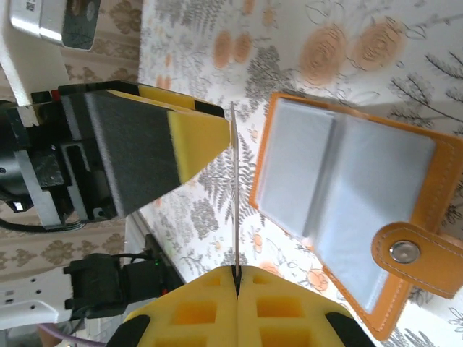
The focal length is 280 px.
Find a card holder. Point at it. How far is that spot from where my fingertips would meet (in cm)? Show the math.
Where the fingertips would meet: pixel (237, 280), depth ~ 9.3 cm
Card holder: pixel (360, 183), depth ~ 16.2 cm
Ahead = object depth - fingertip depth = 16.2 - 9.3 = 6.9 cm
Right of the fingertips ~ 7.2 cm
Down from the fingertips ~ -2.9 cm
Distance = sqrt(ahead**2 + right**2 + down**2) = sqrt(6.9**2 + 7.2**2 + (-2.9)**2) = 10.4 cm
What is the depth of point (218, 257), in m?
0.34
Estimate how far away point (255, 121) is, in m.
0.27
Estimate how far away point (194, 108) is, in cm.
19.8
